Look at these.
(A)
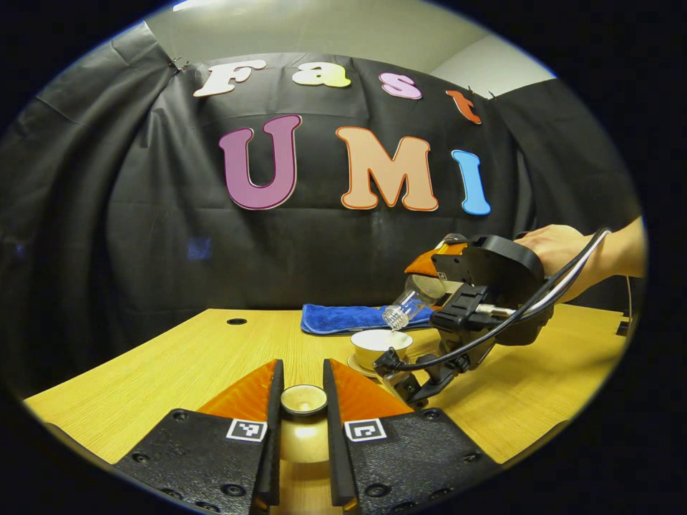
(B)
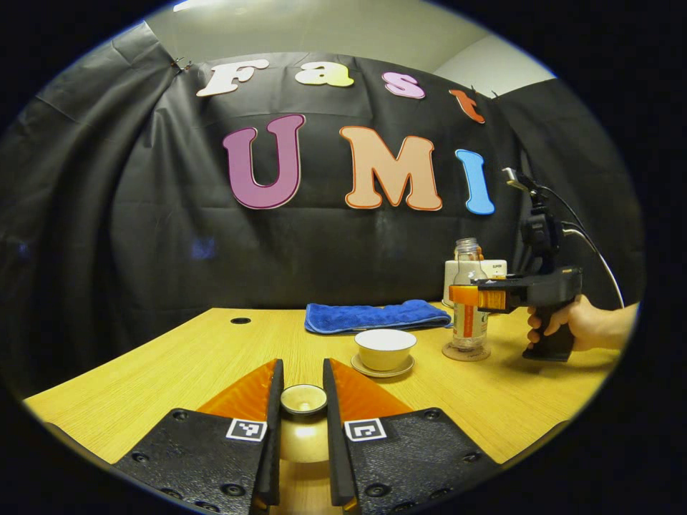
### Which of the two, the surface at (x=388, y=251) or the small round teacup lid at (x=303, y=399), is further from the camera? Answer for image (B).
the surface at (x=388, y=251)

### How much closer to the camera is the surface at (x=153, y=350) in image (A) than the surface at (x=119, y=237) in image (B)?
16.2 centimetres

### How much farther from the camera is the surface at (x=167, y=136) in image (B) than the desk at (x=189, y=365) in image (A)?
25.4 centimetres

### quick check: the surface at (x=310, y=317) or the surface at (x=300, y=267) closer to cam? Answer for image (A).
the surface at (x=310, y=317)

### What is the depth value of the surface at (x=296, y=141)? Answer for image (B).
51.6 centimetres

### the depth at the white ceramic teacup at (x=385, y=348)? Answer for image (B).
26.7 centimetres

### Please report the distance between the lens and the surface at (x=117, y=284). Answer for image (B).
41.4 centimetres

